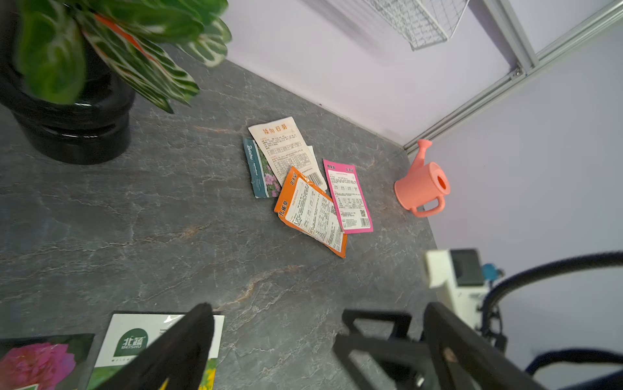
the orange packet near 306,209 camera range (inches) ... 16.9
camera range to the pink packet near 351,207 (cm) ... 51.9
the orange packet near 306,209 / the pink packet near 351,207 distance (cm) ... 13.8
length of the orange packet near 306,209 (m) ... 0.174
